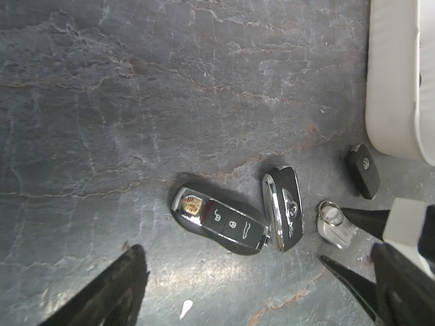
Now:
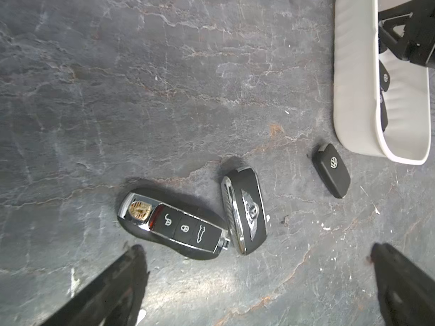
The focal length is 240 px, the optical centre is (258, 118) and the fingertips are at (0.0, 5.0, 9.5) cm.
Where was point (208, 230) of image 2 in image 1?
[253, 227]
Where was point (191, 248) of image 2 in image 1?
[236, 243]
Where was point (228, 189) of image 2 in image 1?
[269, 187]
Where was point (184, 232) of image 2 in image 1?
[232, 228]
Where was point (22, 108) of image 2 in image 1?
[87, 101]
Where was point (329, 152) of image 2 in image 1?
[362, 152]
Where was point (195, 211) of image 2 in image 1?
[240, 207]
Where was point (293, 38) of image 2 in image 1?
[330, 35]
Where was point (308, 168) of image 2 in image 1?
[340, 168]
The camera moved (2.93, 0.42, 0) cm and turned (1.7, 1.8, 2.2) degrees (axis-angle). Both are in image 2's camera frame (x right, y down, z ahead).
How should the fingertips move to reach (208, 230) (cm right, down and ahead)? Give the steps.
Match in image 1: (253, 227)
Lens distortion: small
With the camera's turn undone = (253, 227) rotated by (-1.7, -1.8, -2.2) degrees = (250, 236)
Shift in x = 250 - 208 = 42 px
Pixels from centre = 250 - 258 = -8 px
Depth = (focal length · move right - pixels from centre · move ahead) / shift = (240 · 2.93 - (-8) · 0) / 42 = (703.2 - 0) / 42 = 703.2 / 42 = 16.7 cm
Right of the camera ≈ -3.5 cm
Down from the camera ≈ 7.3 cm
Offset = (right, down, depth) - fingertips = (-3.5, 7.3, 16.7) - (0.0, 5.0, 9.5) = (-3.5, 2.3, 7.2) cm
Between the fingers? no
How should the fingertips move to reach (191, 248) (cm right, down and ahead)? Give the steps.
Match in image 1: (236, 243)
Lens distortion: small
With the camera's turn undone = (236, 243) rotated by (-1.7, -1.8, -2.2) degrees = (233, 254)
Shift in x = 233 - 191 = 42 px
Pixels from centre = 233 - 258 = -25 px
Depth = (focal length · move right - pixels from centre · move ahead) / shift = (240 · 2.93 - (-25) · 0) / 42 = (703.2 - 0) / 42 = 703.2 / 42 = 16.7 cm
Right of the camera ≈ -4.7 cm
Down from the camera ≈ 8.5 cm
Offset = (right, down, depth) - fingertips = (-4.7, 8.5, 16.7) - (0.0, 5.0, 9.5) = (-4.7, 3.5, 7.2) cm
Between the fingers? no
